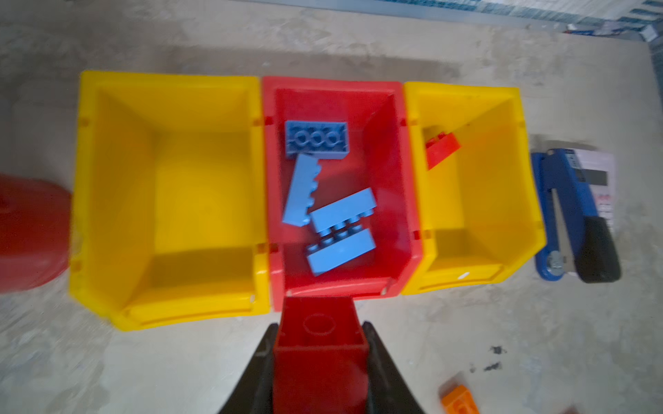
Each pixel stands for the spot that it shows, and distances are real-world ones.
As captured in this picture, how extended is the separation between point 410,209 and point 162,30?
0.31m

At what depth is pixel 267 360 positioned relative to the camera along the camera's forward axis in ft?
0.22

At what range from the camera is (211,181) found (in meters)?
0.24

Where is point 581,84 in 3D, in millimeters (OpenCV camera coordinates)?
(388, -159, 341)

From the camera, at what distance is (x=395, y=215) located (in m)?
0.20

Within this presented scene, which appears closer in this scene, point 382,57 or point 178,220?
point 178,220

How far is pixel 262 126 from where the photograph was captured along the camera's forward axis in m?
0.17

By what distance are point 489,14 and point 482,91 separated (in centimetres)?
23.9

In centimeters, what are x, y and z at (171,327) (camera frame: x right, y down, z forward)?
(-13.9, 11.3, 21.9)

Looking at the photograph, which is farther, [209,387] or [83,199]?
[209,387]

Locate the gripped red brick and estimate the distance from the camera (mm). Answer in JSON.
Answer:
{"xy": [319, 354], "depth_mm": 70}

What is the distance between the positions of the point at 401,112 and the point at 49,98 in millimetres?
333

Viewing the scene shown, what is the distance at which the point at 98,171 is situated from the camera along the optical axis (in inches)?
6.24

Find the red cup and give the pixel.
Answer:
[32, 233]

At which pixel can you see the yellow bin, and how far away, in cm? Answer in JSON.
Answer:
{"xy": [495, 200], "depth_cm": 23.9}

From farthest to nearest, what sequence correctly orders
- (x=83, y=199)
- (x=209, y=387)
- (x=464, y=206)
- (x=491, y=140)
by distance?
(x=464, y=206) → (x=491, y=140) → (x=209, y=387) → (x=83, y=199)

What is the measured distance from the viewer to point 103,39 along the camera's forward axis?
0.24 metres

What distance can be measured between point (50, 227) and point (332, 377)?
0.25m

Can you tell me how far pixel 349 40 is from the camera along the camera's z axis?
285mm

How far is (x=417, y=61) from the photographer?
11.71 inches
